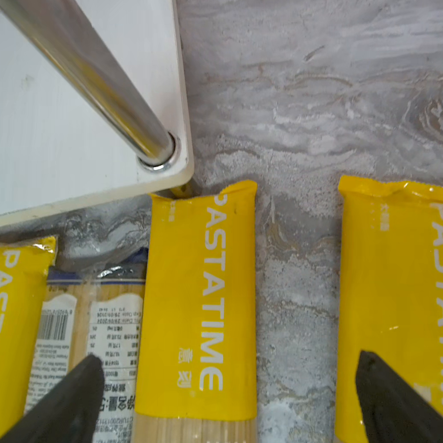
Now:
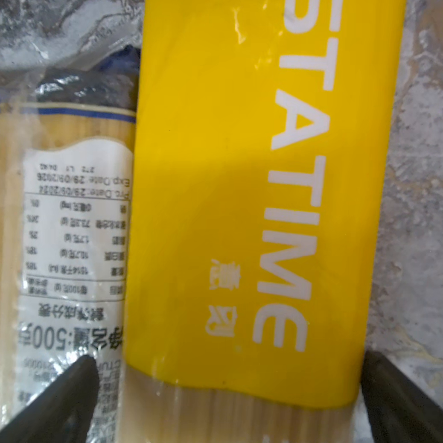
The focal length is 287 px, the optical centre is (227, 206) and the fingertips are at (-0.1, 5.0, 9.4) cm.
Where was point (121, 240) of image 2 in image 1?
[136, 345]
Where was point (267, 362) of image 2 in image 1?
[206, 399]
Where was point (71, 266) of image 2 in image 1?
[110, 361]
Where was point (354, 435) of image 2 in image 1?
out of view
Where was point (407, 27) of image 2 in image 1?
[262, 235]
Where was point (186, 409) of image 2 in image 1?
[168, 430]
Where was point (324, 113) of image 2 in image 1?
[222, 279]
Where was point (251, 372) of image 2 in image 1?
[199, 405]
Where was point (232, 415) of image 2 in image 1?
[191, 430]
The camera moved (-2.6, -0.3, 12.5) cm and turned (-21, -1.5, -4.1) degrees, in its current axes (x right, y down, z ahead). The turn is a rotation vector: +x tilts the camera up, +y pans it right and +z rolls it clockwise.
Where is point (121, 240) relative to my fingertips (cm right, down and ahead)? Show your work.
Same point in image 1: (136, 345)
Lens distortion: small
Without the rotation = (136, 345) rotated by (21, 1.5, 4.1) degrees = (147, 224)
Disparity in x = 147 - 121 = 26 px
Pixels from centre = 147 - 227 = -80 px
Depth = (focal length * move right - pixels from centre * move ahead) / disparity = (287 * (-2.6) - (-80) * 12.5) / 26 = (-746.2 - (-1000)) / 26 = 253.8 / 26 = 9.8 cm
Right of the camera = (x - centre x) * depth / focal length = (121 - 227) * 9.8 / 287 = -3.6 cm
Down from the camera = (y - centre y) * depth / focal length = (240 - 206) * 9.8 / 287 = 1.2 cm
Offset = (right, down, depth) - fingertips = (-3.6, 1.2, 9.8) - (-0.1, 5.0, 9.4) = (-3.5, -3.8, 0.4) cm
Between the fingers? no
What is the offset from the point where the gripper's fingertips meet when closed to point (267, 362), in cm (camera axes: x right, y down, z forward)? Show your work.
Same point in image 1: (206, 399)
Lens distortion: small, but non-square pixels can throw off triangulation
Depth by eye: about 8.4 cm
Right of the camera: about 1.2 cm
Down from the camera: about 4.3 cm
Offset = (right, down, depth) - fingertips = (1.2, 4.3, 8.4) - (-0.1, 5.0, 9.4) = (1.3, -0.7, -1.0) cm
Between the fingers? maybe
